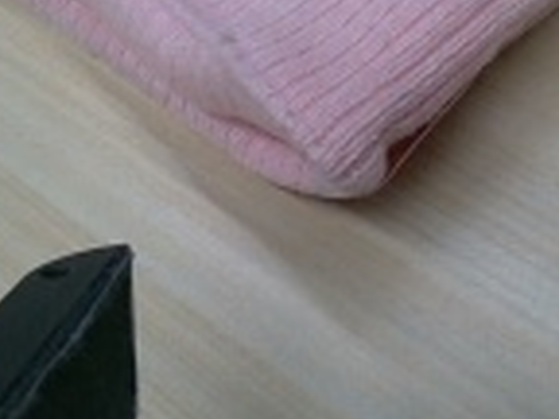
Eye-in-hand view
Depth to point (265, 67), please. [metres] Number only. 0.134
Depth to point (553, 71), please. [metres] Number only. 0.154
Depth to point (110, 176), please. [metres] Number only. 0.163
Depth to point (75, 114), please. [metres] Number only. 0.173
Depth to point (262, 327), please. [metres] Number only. 0.141
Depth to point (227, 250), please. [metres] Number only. 0.150
